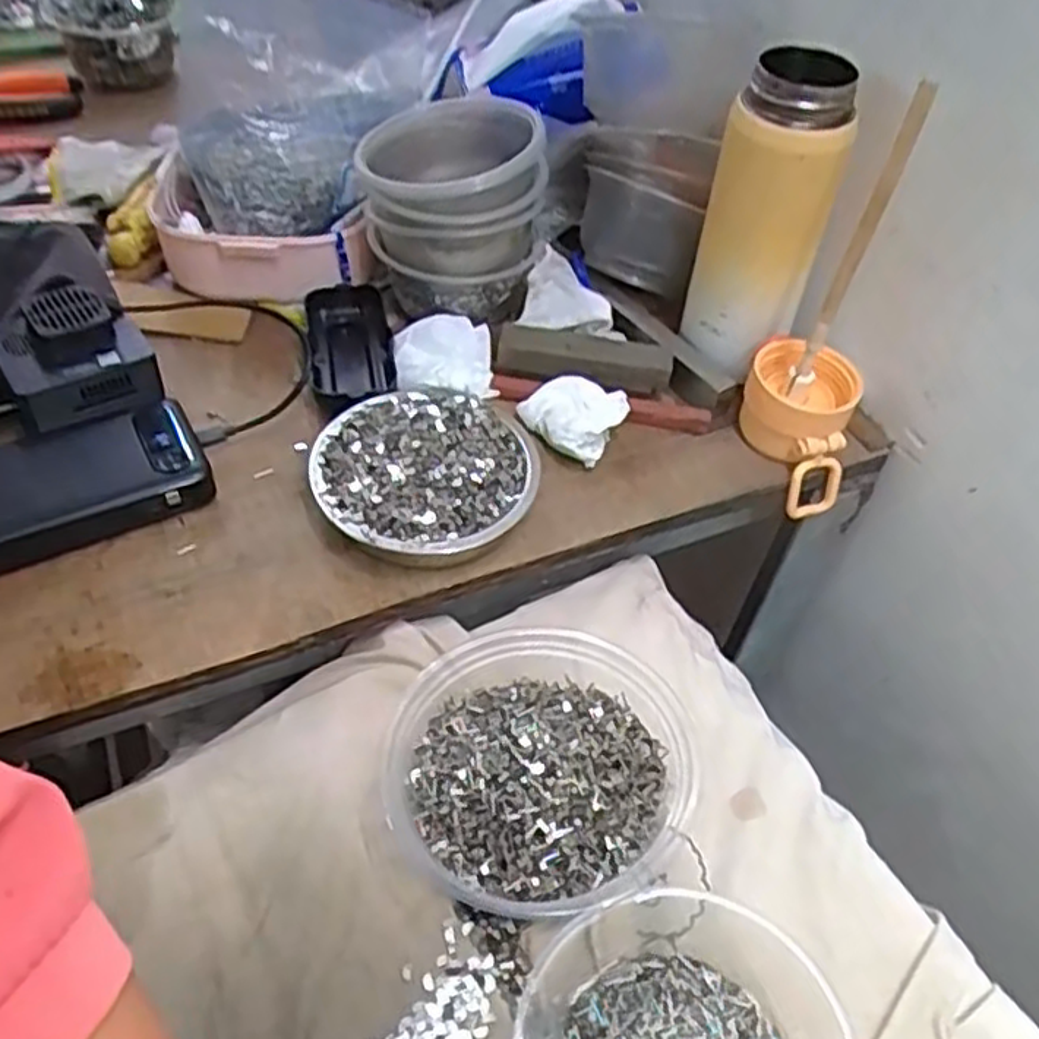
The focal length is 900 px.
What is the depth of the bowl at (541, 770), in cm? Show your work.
Opposite edges: (385, 774), (696, 774)
Actual size ≈ 14.1 cm
Size in pixels = 696 − 385 = 311 px
Depth = focal length × actual size ÷ size in pixels = 900 × 14.1 ÷ 311 = 40.8 cm
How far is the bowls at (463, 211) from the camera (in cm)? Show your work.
Opposite edges: (473, 95), (474, 321)
Actual size ≈ 14.5 cm
Size in pixels = √((474 − 473)² + (321 − 95)²) = 226 px
Depth = focal length × actual size ÷ size in pixels = 900 × 14.5 ÷ 226 = 57.7 cm
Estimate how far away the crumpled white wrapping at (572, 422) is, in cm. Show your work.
Opposite edges: (517, 403), (602, 456)
Actual size ≈ 6.0 cm
Size in pixels = √((602 − 517)² + (456 − 403)²) = 100 px
Depth = focal length × actual size ÷ size in pixels = 900 × 6.0 ÷ 100 = 54.0 cm
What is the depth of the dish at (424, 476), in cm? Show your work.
Opposite edges: (307, 476), (540, 476)
Actual size ≈ 13.0 cm
Size in pixels = 540 − 307 = 233 px
Depth = focal length × actual size ÷ size in pixels = 900 × 13.0 ÷ 233 = 50.2 cm
